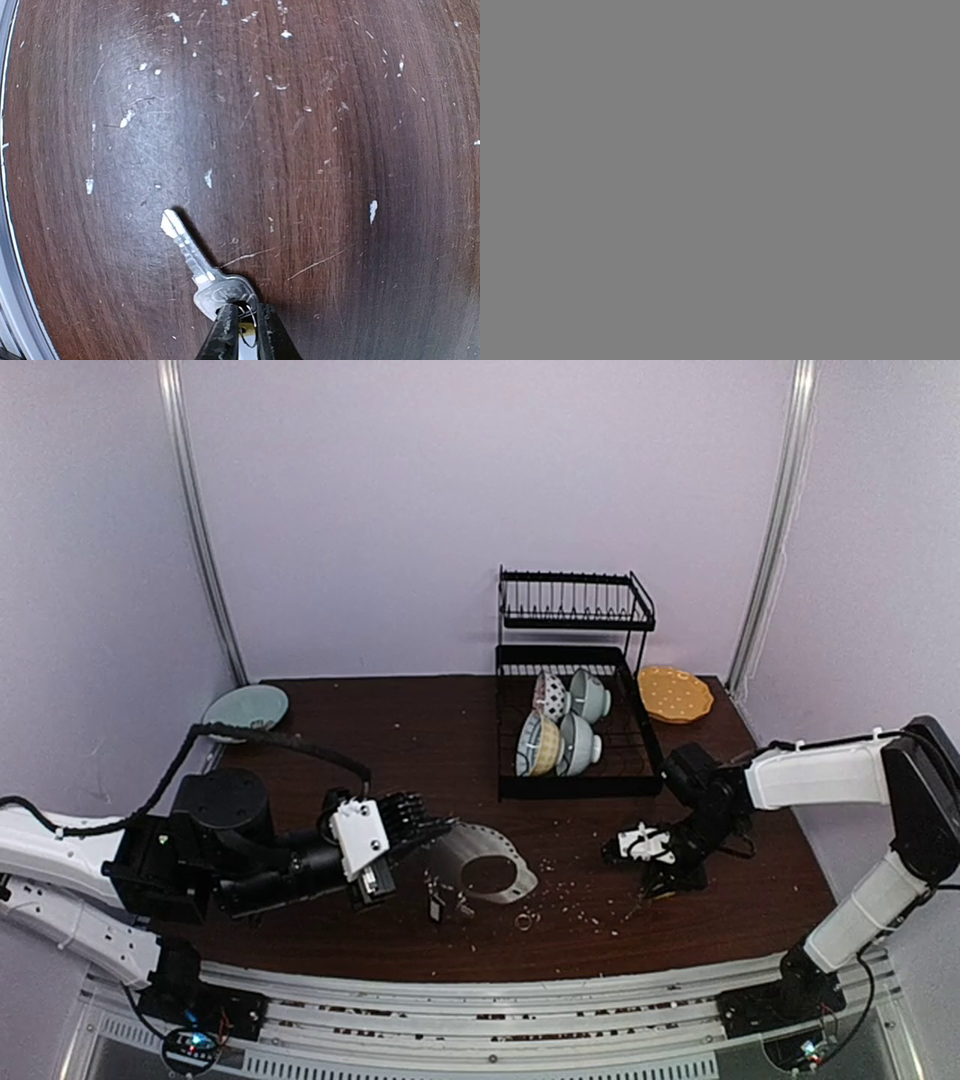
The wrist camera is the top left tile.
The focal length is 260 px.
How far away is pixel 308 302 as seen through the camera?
9.4cm

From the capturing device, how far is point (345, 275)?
0.303ft

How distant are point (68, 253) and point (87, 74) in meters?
0.083

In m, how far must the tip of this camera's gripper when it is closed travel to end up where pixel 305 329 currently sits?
0.028

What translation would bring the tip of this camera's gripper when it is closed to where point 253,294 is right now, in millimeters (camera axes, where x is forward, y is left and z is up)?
(1, -2, 9)

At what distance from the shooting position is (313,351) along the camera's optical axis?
9.6 centimetres

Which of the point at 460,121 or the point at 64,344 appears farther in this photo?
the point at 64,344

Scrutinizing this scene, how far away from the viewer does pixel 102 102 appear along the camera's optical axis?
92mm

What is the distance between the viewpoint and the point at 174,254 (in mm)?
95

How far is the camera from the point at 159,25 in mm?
88

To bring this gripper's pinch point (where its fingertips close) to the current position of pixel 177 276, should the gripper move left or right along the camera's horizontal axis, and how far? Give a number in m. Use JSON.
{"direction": "left", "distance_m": 0.028}

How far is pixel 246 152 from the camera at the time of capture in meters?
0.091

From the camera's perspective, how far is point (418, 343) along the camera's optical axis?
93 millimetres

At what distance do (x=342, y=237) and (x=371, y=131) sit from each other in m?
0.042

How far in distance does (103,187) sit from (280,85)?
8.1 cm

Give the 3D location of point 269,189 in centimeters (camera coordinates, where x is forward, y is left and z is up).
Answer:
(9.1, -0.9, -0.4)

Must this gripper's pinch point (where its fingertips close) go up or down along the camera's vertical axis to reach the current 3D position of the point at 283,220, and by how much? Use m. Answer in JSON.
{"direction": "up", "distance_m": 0.039}

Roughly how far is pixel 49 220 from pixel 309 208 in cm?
11.9

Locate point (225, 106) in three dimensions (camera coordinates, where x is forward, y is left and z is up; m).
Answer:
(0.090, 0.006, 0.026)

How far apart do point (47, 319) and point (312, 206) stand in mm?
162

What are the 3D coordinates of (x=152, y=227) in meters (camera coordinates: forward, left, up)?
(0.095, 0.036, -0.020)

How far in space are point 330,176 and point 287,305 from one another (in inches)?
2.16

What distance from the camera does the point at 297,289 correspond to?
0.307 feet
